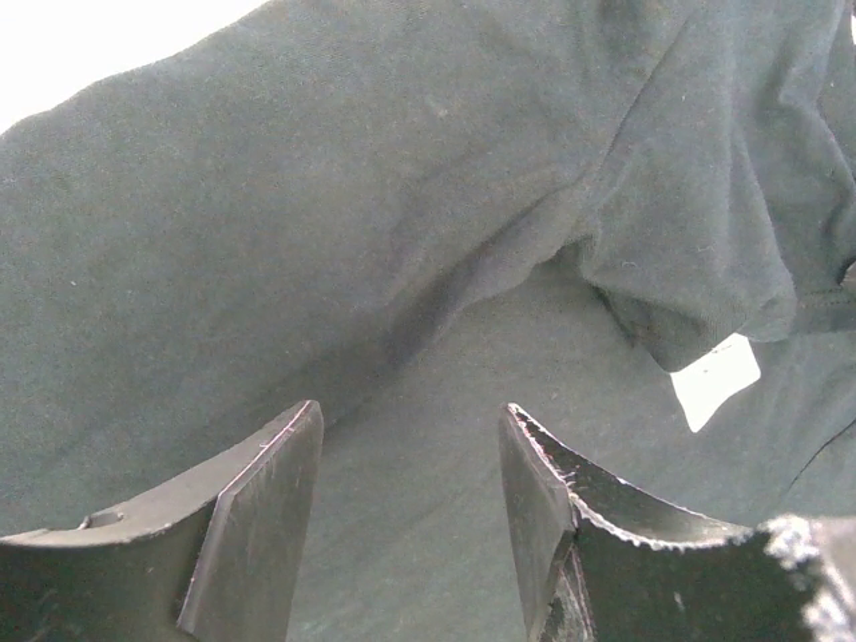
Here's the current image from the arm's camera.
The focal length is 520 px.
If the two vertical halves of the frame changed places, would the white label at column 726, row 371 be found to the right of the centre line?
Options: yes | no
no
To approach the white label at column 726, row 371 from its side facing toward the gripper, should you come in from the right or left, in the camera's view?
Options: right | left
left
